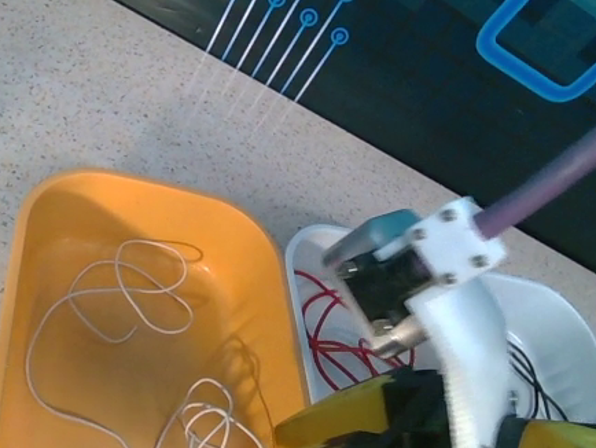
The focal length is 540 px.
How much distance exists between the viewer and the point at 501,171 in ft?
2.131

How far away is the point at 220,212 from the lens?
354 mm

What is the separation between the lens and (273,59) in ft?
1.884

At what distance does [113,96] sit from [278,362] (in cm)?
27.7

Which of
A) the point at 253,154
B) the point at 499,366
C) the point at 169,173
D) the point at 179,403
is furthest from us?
the point at 253,154

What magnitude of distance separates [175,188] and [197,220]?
3.0cm

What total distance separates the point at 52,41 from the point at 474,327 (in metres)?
0.440

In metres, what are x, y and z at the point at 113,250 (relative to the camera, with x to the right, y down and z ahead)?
(-0.124, 0.018, 0.347)

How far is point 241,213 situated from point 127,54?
0.243 m

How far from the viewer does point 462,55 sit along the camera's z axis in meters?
0.560

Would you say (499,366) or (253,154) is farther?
(253,154)

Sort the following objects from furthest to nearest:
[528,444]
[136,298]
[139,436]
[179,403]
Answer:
[136,298] → [179,403] → [139,436] → [528,444]

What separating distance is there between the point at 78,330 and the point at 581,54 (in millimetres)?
523

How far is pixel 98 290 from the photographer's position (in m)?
0.327

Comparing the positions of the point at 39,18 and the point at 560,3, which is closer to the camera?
the point at 39,18

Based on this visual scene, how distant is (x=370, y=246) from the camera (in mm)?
160

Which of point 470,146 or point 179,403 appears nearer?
point 179,403

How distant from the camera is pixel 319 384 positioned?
1.249 feet

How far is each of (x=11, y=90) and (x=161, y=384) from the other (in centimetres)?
25.7

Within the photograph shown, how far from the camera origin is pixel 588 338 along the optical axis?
505mm

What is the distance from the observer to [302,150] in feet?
1.813

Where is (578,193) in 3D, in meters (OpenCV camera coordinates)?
(0.327, -0.035, 0.663)

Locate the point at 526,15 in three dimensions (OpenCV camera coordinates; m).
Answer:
(0.211, -0.193, 0.530)
